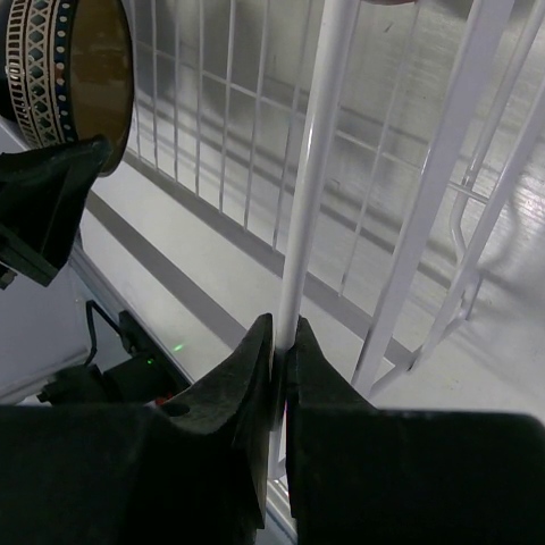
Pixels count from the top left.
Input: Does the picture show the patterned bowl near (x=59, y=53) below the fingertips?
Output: Nope
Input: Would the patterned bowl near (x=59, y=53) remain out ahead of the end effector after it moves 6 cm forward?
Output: Yep
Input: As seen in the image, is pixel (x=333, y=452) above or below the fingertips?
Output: Below
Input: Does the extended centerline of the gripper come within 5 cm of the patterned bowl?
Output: Nope
